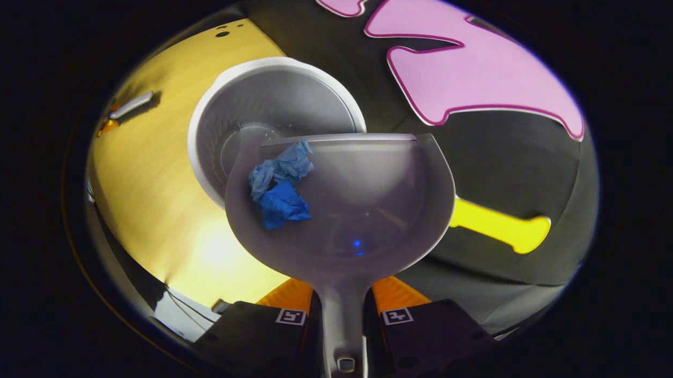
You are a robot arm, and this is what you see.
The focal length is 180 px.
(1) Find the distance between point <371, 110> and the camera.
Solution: The range from the camera to point <371, 110> is 11.2 in.
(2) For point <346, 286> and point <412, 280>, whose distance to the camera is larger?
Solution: Ranking point <346, 286> and point <412, 280> by depth, the farther comes out as point <412, 280>.
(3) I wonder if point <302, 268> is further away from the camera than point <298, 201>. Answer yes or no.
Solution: No.
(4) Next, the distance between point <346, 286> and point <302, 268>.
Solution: Measured point to point, point <346, 286> and point <302, 268> are 1.6 in apart.
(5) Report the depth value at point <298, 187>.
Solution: The estimated depth of point <298, 187> from the camera is 6.6 in.
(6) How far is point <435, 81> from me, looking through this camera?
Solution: Point <435, 81> appears at a camera distance of 5.9 in.
